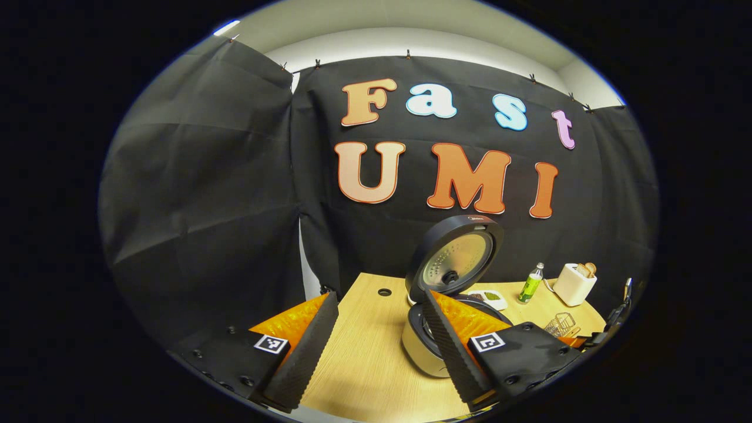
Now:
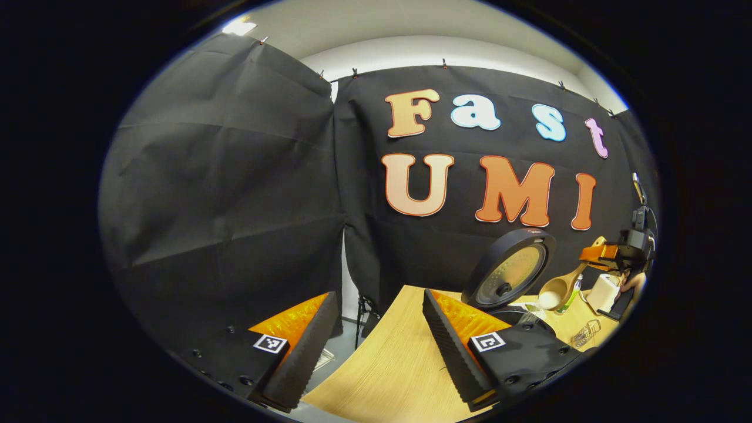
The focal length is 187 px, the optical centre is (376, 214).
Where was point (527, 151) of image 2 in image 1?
[482, 139]
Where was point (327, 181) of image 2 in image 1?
[281, 171]
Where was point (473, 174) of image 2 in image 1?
[425, 161]
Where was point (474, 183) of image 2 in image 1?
[426, 170]
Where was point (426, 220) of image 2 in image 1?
[379, 207]
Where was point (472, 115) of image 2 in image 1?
[428, 103]
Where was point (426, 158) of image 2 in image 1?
[378, 146]
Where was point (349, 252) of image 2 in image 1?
[306, 241]
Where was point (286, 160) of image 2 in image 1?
[240, 152]
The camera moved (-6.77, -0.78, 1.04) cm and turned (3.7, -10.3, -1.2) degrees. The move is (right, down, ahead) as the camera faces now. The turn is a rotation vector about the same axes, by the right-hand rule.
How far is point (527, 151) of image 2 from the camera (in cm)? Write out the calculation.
Same point in image 1: (482, 139)
Lens distortion: too large to triangulate
Estimated depth ≈ 59.2 cm
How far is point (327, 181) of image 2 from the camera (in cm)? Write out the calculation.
Same point in image 1: (281, 171)
Lens distortion: too large to triangulate
Estimated depth ≈ 92.7 cm
